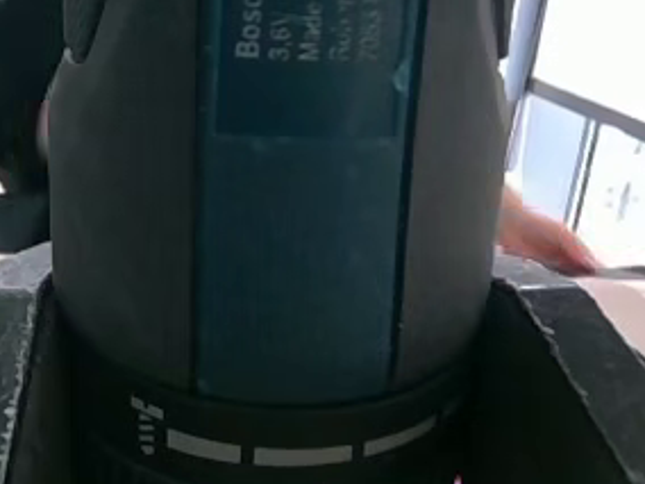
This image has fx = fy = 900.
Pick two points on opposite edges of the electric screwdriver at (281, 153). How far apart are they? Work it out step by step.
Real size ≈ 3.5 cm
Edge pixels: (50, 149), (499, 157)
Size in pixels = √((499 − 50)² + (157 − 149)²) = 449 px
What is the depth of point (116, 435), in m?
0.075
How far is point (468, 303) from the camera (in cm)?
7.3
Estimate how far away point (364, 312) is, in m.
0.067
